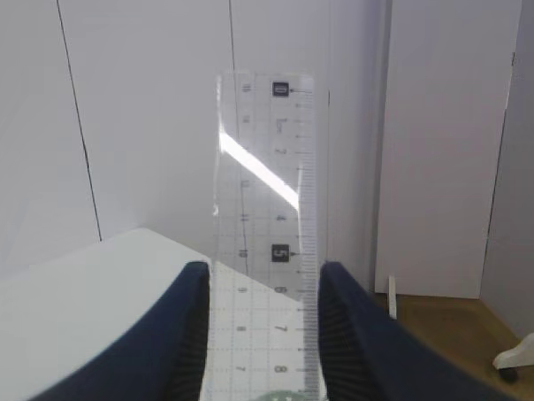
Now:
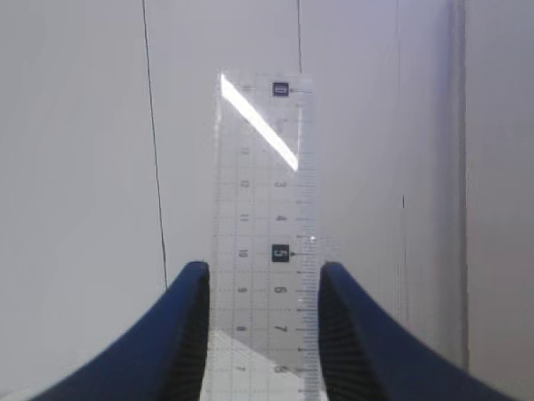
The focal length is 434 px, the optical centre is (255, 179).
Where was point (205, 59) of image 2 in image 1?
out of view
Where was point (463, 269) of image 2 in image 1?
[379, 159]
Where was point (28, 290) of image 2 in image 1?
out of view
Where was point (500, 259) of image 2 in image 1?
[412, 149]
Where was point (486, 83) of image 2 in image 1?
out of view
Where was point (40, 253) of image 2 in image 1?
out of view
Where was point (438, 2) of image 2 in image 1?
out of view
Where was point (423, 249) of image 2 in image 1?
[345, 142]
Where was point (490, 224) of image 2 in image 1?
[405, 117]
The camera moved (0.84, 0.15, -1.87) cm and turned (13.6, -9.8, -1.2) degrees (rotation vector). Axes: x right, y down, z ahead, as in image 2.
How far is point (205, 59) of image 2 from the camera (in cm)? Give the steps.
Match in image 1: out of view, so can't triangulate
Depth by eye ~ 93.3 cm
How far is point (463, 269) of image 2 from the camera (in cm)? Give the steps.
Match in image 1: (379, 159)
Lens distortion: small
Without the rotation = (379, 159) rotated by (-13.6, 9.8, 1.2) degrees = (467, 269)
Parallax in x = 467 - 463 = 4 px, too small to triangulate
Depth by eye ~ 156.3 cm
